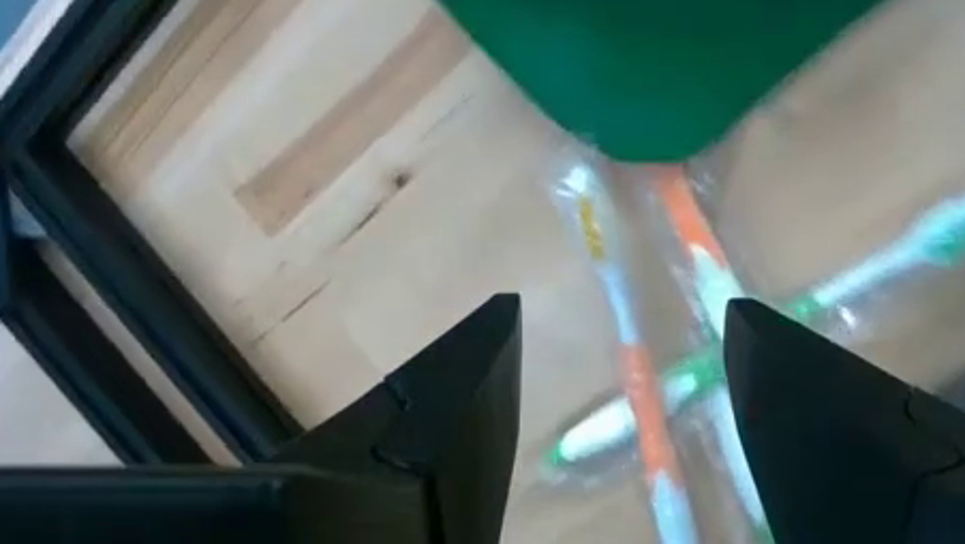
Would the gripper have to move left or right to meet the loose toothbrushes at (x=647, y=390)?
right
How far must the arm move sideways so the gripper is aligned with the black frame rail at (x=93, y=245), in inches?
8.3in to the left
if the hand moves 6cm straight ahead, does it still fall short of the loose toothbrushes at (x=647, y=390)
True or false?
true
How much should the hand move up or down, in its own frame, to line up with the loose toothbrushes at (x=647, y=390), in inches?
3.8in down
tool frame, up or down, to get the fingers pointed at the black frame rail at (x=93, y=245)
down
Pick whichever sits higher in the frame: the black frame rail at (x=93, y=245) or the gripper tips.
the black frame rail at (x=93, y=245)
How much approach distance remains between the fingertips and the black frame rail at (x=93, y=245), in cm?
about 17.5cm
